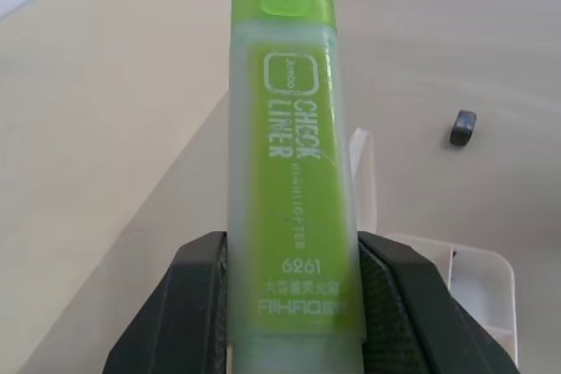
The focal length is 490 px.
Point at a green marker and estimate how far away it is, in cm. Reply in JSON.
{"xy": [295, 293], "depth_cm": 8.4}
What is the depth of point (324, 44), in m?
0.11
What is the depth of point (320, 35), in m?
0.11
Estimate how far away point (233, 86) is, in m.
0.10
